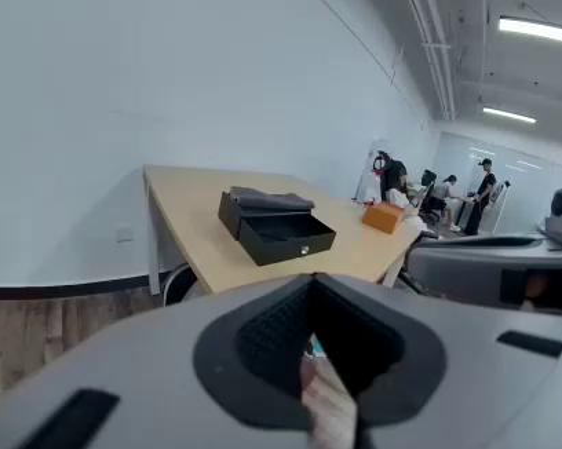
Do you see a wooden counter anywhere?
Yes
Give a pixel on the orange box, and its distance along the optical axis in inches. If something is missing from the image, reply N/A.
x=383, y=218, 30.9 in
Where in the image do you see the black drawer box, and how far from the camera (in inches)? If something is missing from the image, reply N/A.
x=274, y=223, 23.6 in
